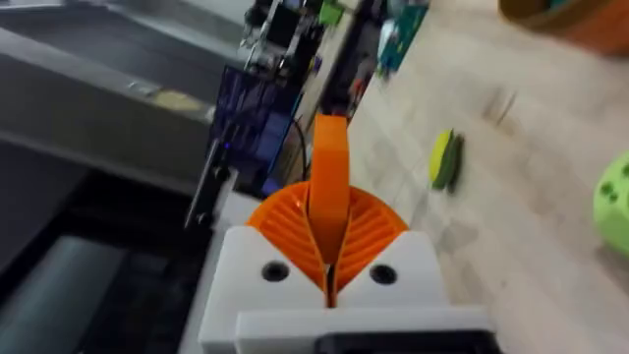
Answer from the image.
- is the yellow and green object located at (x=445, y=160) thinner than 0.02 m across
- no
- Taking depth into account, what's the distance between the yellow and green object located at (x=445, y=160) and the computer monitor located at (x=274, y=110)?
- Roughly 1.385 m.
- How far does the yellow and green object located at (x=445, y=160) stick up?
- It stands 0.032 m high.
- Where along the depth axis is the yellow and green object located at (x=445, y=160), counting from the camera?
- That's 0.465 m.
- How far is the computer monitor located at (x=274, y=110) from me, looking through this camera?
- The camera is 1.766 m from the computer monitor located at (x=274, y=110).
